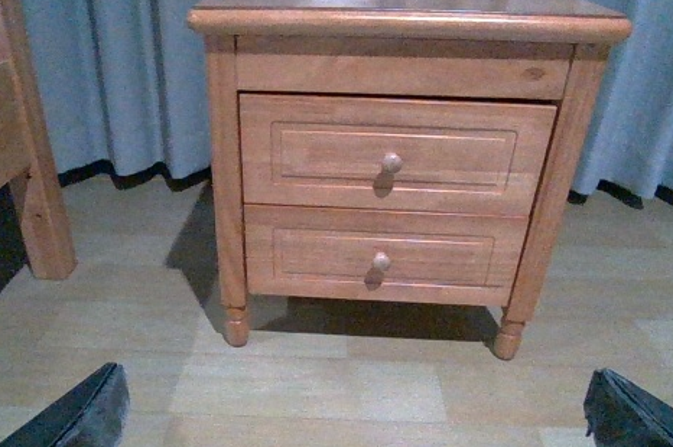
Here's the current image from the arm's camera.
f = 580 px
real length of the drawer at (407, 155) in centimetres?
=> 35.7cm
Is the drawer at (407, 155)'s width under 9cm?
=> No
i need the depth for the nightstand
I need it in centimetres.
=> 66.4cm
